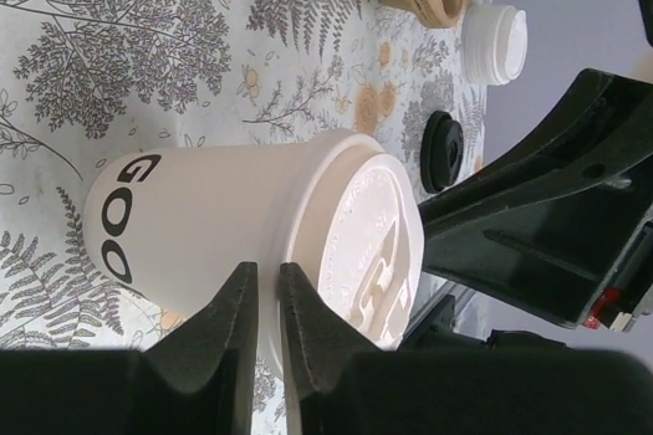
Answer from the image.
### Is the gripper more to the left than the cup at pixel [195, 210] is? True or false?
false

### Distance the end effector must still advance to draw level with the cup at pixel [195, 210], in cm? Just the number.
3.1

